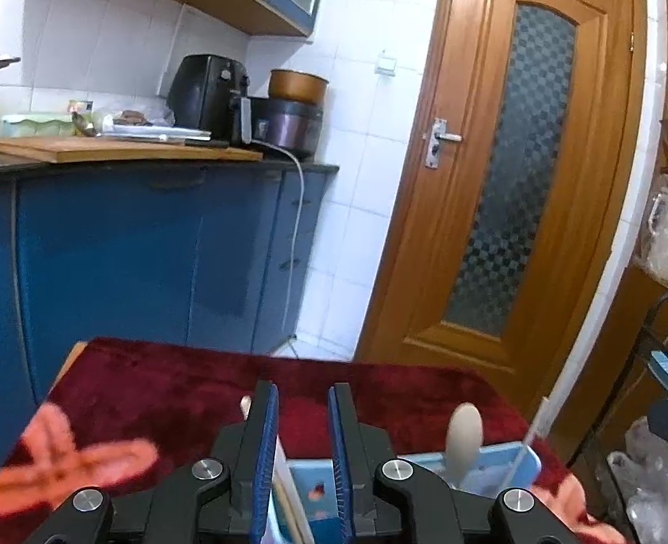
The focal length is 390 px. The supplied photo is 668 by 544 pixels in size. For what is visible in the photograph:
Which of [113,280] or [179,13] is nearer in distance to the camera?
[113,280]

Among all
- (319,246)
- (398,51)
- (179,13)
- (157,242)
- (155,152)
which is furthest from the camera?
(319,246)

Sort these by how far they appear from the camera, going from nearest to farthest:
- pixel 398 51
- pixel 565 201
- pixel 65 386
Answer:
pixel 65 386
pixel 565 201
pixel 398 51

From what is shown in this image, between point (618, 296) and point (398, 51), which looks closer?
point (618, 296)

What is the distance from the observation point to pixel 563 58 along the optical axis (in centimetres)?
112.0

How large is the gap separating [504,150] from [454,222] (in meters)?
0.33

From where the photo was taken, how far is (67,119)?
0.74 meters

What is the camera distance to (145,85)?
111.0 cm

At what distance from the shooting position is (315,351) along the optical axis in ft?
5.66

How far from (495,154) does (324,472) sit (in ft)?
4.41

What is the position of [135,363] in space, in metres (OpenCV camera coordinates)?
(-0.221, 0.100, 0.390)

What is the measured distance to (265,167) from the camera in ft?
3.52

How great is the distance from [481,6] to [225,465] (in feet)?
5.18

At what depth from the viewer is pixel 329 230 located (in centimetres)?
162.8

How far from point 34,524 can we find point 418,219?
1.38 m

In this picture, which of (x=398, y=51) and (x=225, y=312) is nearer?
(x=225, y=312)

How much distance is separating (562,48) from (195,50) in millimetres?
1380

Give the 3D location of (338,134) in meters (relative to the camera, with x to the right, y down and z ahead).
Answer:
(0.023, -0.552, 1.522)

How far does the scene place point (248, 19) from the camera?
1.27 m

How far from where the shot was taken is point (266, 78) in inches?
61.43

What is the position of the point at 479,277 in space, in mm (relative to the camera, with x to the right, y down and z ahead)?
(547, 18, 1413)

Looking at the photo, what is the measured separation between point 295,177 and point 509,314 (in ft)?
3.10

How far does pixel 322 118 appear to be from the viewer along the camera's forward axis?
1525mm
